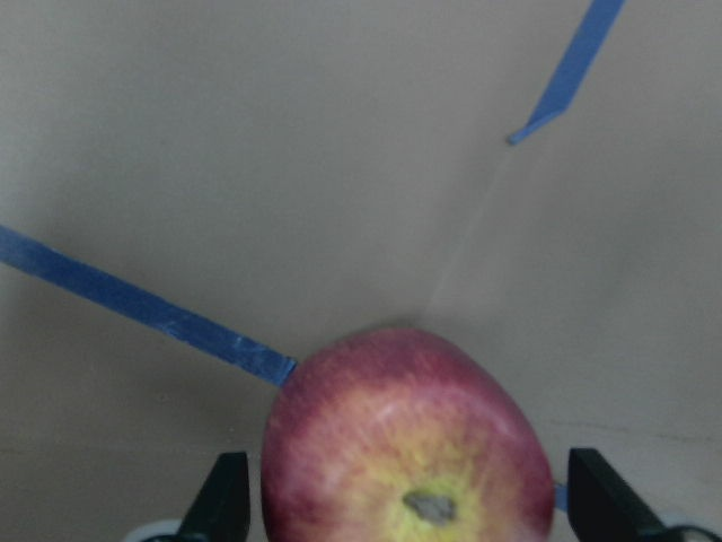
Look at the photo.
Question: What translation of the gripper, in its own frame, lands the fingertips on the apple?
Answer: Left by 0.005 meters, up by 0.025 meters, back by 0.041 meters.

